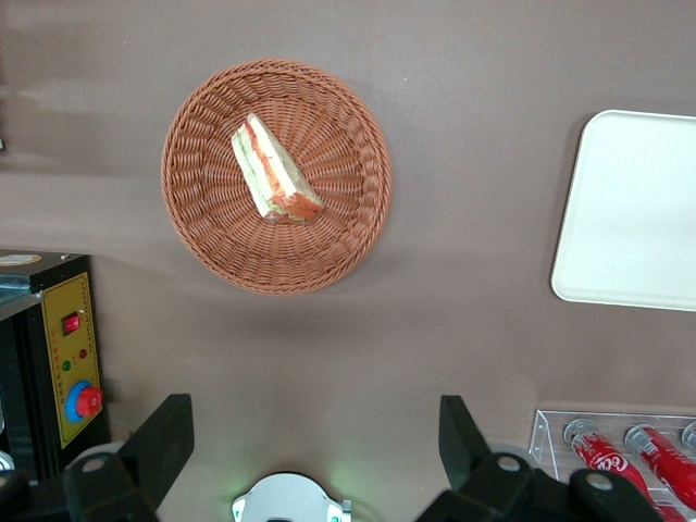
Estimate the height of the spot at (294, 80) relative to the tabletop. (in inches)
1.8 inches

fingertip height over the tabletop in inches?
17.7 inches

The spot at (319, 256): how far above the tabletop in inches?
1.0 inches

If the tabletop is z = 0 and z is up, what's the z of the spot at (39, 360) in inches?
5.1 inches

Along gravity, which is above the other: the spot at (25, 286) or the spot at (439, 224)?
the spot at (25, 286)

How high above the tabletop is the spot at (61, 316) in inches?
3.3 inches

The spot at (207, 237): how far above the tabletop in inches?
1.3 inches

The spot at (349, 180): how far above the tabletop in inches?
0.7 inches

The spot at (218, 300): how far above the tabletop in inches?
0.0 inches

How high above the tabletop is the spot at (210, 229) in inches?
0.9 inches

